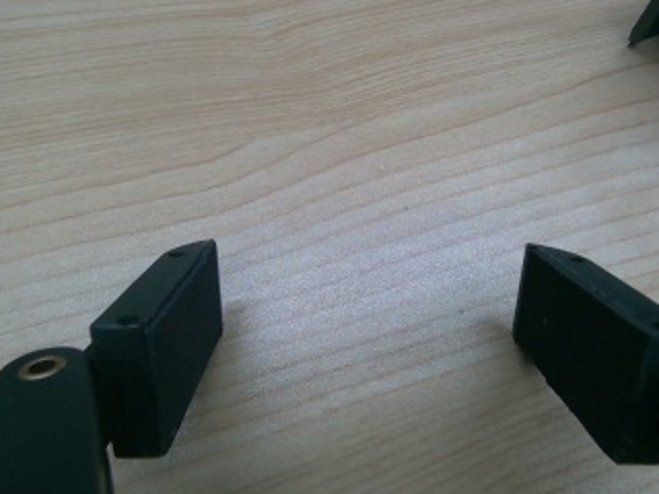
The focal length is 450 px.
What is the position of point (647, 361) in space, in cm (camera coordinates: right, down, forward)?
(4.5, 1.6, 6.3)

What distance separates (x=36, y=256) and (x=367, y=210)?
90 mm

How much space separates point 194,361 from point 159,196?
6.4cm

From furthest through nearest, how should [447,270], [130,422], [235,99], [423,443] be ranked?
[235,99]
[447,270]
[423,443]
[130,422]

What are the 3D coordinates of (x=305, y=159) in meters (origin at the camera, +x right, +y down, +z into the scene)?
(-0.007, -0.026, 0.134)

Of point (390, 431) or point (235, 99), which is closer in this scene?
point (390, 431)

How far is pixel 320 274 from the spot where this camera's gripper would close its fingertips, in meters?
0.011

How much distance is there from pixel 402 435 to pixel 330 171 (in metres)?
0.074

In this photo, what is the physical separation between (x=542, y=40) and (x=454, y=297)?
0.360ft

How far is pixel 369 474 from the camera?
95 millimetres

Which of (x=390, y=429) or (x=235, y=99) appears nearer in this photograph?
(x=390, y=429)

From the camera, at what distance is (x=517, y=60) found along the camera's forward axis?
0.514ft

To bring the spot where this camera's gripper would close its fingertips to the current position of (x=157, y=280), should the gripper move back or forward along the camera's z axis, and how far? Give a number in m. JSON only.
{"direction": "back", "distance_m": 0.039}

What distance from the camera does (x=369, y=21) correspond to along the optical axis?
0.165m

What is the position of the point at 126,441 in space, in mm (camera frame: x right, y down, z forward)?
(-31, 30, 67)

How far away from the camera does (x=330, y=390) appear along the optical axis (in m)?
0.103

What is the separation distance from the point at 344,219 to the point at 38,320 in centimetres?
8.2

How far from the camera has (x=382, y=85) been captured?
150 mm

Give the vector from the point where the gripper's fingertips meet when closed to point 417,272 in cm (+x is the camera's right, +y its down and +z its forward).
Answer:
(1.4, -0.1, 0.4)

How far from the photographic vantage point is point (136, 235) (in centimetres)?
12.1

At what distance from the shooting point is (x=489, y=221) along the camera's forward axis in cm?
12.5

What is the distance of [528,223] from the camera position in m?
0.125

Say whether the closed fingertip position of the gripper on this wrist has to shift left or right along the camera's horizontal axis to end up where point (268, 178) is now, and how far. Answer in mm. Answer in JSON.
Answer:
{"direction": "left", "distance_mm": 26}

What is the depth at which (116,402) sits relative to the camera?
0.065 meters

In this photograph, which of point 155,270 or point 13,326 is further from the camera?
point 13,326

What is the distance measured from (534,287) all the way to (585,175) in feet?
0.215

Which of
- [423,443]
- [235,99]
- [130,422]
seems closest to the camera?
[130,422]
